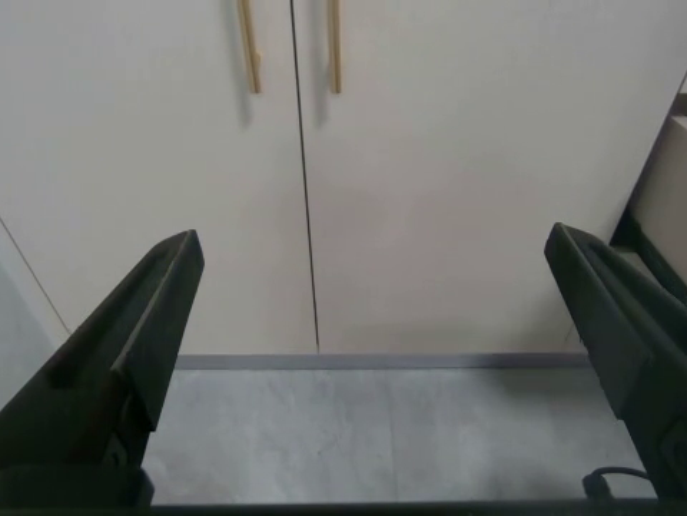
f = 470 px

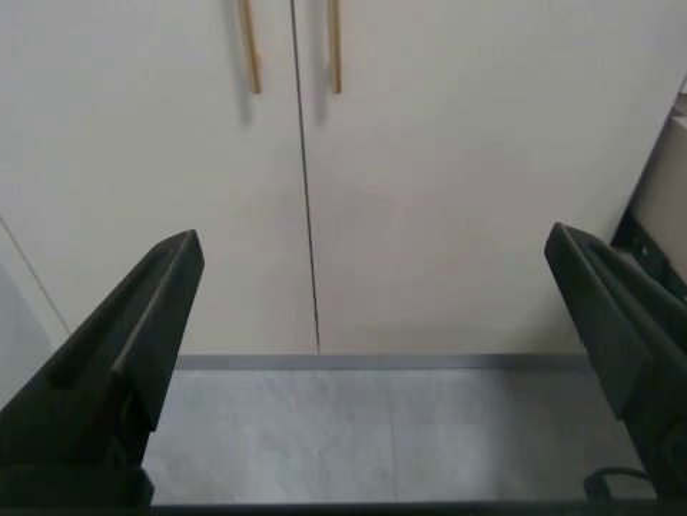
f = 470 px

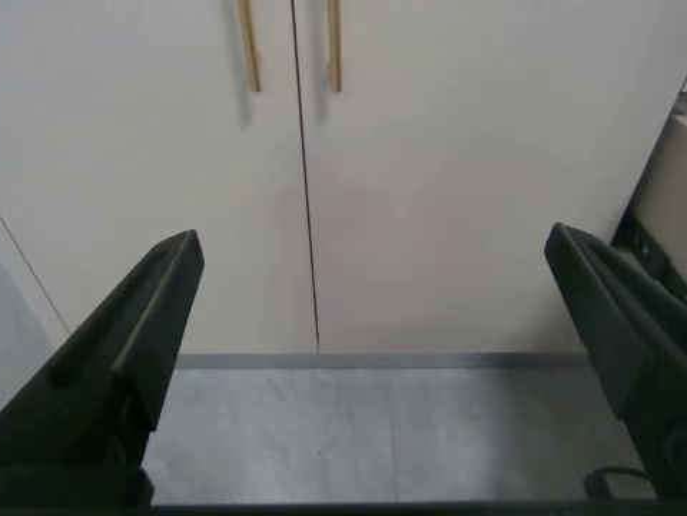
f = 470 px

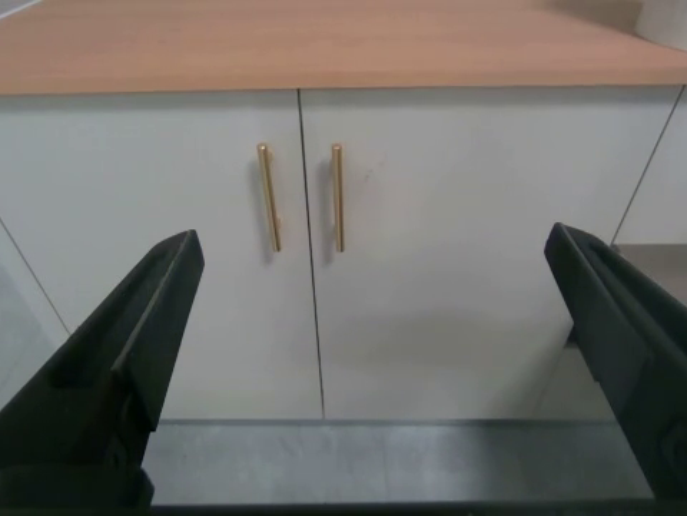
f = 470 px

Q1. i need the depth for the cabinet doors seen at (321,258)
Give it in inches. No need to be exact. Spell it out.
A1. twenty-four inches

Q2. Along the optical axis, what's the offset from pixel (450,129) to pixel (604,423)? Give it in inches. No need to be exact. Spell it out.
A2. eighteen inches

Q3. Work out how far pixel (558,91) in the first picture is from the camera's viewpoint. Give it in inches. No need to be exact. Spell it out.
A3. nineteen inches

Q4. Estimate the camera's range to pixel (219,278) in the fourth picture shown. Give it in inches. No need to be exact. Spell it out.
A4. twenty-four inches

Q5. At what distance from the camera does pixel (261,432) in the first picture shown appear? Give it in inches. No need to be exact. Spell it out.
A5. twenty-nine inches

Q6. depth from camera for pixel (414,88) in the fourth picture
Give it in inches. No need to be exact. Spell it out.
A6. eighteen inches

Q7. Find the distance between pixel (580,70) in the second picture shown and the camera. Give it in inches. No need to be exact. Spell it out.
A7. eighteen inches

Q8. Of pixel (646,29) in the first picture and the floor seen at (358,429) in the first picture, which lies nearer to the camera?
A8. pixel (646,29) in the first picture

